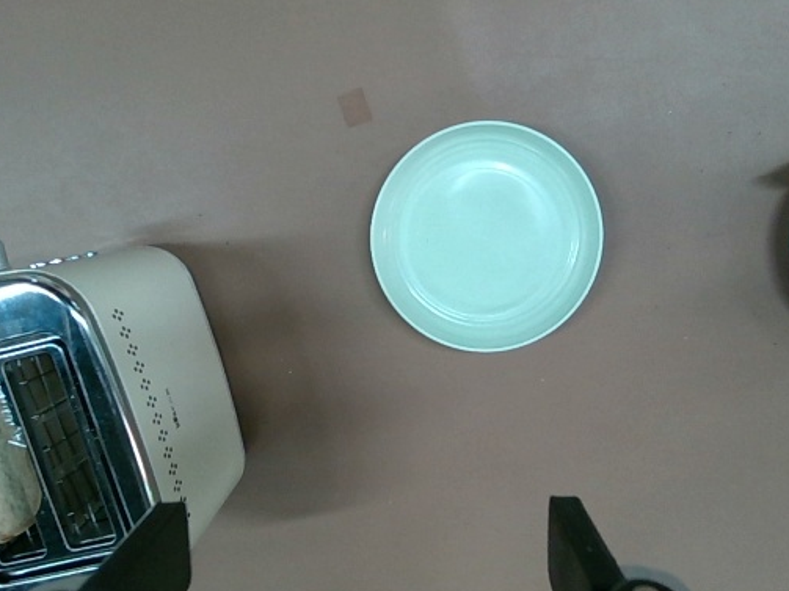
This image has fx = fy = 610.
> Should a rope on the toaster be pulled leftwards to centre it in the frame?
No
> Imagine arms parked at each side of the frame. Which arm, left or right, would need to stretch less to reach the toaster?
Left
